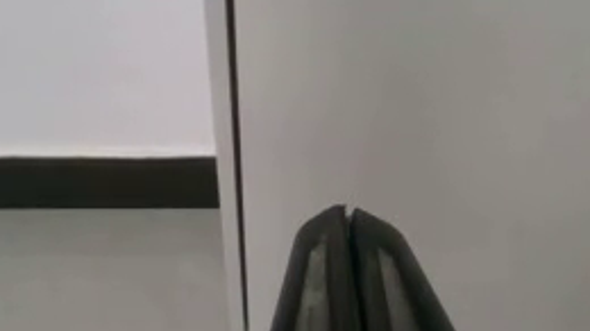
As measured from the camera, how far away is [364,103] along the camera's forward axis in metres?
0.349

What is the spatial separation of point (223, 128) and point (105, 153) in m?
0.342

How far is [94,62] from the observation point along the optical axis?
60.5 cm

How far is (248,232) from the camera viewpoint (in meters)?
0.401

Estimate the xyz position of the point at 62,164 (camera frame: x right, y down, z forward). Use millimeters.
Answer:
(-209, 0, 664)

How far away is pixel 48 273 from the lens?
0.650 metres

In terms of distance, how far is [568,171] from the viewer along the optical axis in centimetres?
38.6

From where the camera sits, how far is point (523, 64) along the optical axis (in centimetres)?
34.0

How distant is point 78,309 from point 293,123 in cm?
36.2

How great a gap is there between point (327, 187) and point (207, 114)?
0.279m

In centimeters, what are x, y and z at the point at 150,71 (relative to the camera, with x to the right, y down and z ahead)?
(-11.7, -7.4, 61.2)

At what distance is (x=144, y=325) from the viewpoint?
619 millimetres

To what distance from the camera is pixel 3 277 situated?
0.645m

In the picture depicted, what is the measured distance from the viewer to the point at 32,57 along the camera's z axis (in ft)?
1.969

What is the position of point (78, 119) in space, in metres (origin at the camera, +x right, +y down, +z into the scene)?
(-0.186, -0.038, 0.640)

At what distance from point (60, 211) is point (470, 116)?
1.509 feet

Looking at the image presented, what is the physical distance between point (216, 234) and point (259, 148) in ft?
1.117

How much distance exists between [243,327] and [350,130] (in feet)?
0.562
